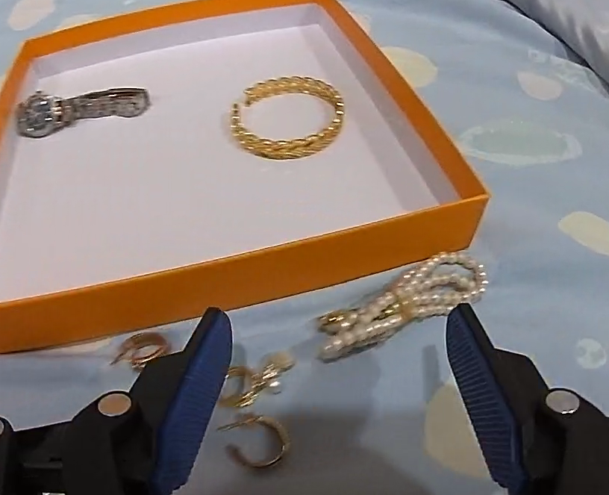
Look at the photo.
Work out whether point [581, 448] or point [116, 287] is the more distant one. Point [116, 287]
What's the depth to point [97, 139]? 22.1 centimetres
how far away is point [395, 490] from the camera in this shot 12.7 centimetres
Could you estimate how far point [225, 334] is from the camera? 11.5 centimetres
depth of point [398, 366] 15.1 centimetres
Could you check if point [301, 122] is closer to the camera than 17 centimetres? No
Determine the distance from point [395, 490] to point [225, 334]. 7.3 centimetres
